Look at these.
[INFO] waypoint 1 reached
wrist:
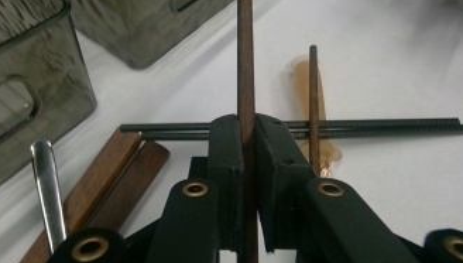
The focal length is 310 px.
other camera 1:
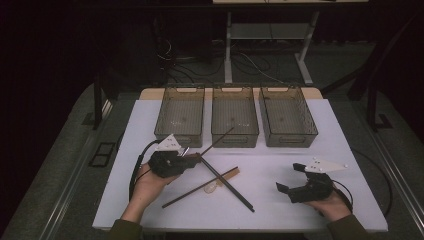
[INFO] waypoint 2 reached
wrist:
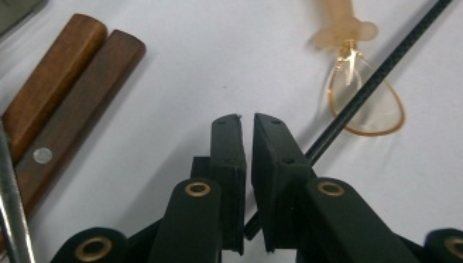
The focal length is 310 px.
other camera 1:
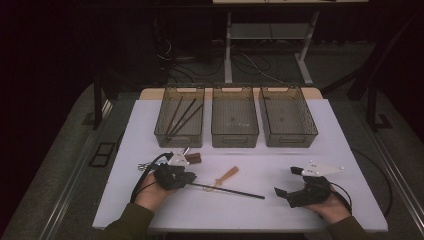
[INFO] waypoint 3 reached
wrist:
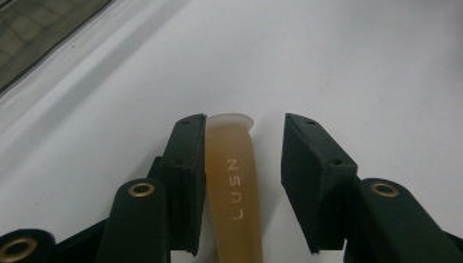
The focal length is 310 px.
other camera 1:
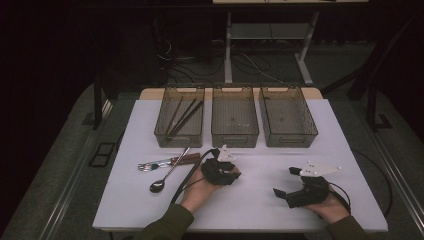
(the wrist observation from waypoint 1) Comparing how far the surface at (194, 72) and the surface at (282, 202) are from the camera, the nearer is the surface at (282, 202).
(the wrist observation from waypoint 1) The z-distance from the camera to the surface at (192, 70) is 8.9 in.
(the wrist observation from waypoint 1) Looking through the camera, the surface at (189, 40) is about 9.5 in away.
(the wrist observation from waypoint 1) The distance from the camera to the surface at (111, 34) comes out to 8.0 in.
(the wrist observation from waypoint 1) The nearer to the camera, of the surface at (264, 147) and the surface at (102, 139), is the surface at (264, 147).
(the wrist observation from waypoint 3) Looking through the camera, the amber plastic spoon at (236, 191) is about 3.8 in away.
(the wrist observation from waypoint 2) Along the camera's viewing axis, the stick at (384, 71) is 5.8 in out.
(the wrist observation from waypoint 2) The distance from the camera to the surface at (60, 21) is 5.6 in.
